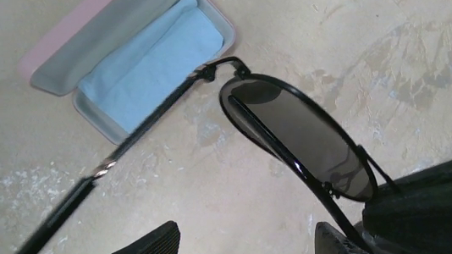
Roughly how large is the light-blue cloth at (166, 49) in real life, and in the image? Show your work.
True size ≈ 13.6 cm
Endpoints: (102, 109), (205, 15)
Size in the image = sqrt((205 - 102)^2 + (109 - 15)^2) = 139 px
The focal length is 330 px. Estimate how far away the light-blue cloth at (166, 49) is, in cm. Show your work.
Distance = focal length * true size / size in the image = 330 * 13.6 / 139 = 32.3 cm
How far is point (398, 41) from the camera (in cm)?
37.3
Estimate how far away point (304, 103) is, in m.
0.095
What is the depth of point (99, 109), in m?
0.315
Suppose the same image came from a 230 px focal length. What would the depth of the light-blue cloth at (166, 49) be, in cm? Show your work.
Distance = focal length * true size / size in the image = 230 * 13.6 / 139 = 22.5 cm
